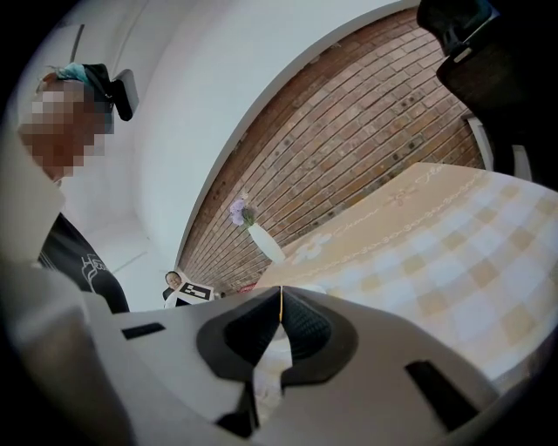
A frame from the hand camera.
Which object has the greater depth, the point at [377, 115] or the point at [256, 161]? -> the point at [256, 161]
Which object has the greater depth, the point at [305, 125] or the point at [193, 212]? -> the point at [193, 212]
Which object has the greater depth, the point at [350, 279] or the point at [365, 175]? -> the point at [365, 175]
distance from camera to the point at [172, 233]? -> roughly 57.2 inches
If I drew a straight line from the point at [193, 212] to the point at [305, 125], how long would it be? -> roughly 45.1 inches
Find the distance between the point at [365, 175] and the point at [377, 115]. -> roughly 12.4 inches
